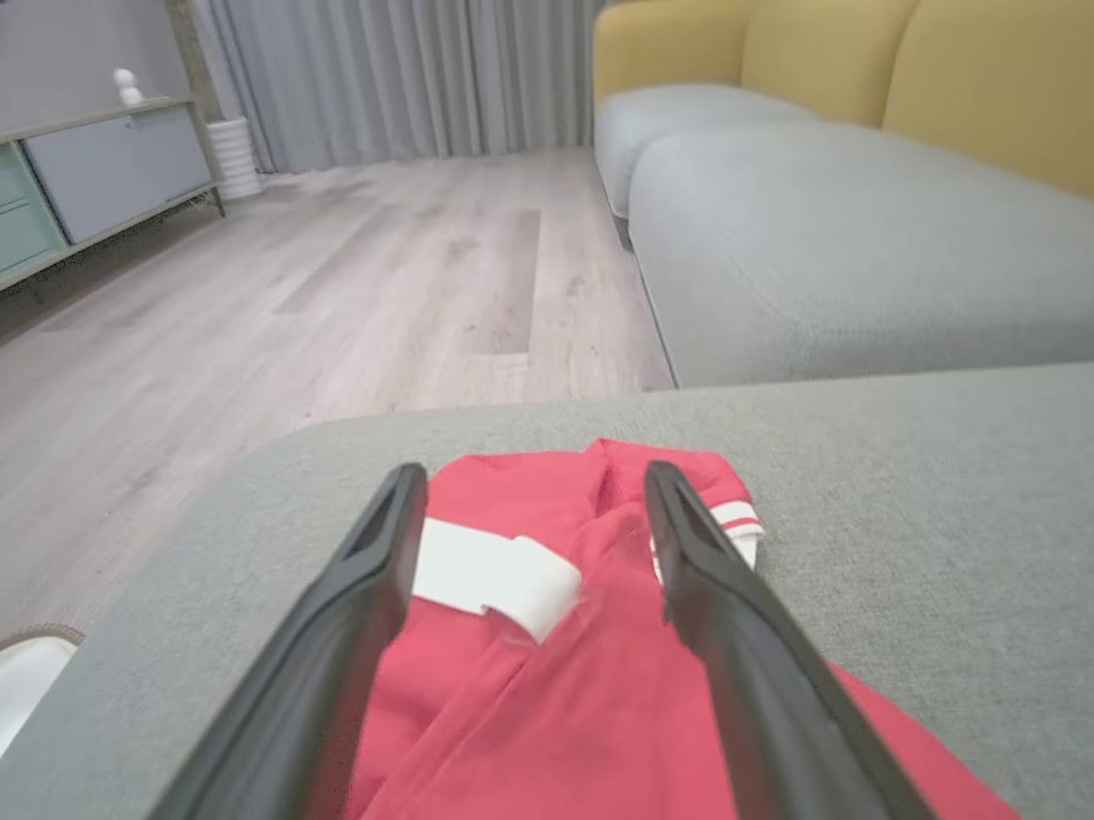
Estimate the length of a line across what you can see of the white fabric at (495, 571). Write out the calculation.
True size ≈ 2.4 cm
Opposite edges: (479, 614), (508, 538)
Size in the image = sqrt((508 - 479)^2 + (614 - 538)^2) = 81 px
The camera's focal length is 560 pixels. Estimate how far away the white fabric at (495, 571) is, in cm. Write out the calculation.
Depth = focal length * true size / size in the image = 560 * 2.4 / 81 = 16.6 cm
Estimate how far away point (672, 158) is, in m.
1.14
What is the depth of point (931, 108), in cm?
113.3
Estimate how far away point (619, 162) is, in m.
1.62
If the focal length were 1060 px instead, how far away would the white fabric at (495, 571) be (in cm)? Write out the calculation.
Depth = focal length * true size / size in the image = 1060 * 2.4 / 81 = 31.4 cm
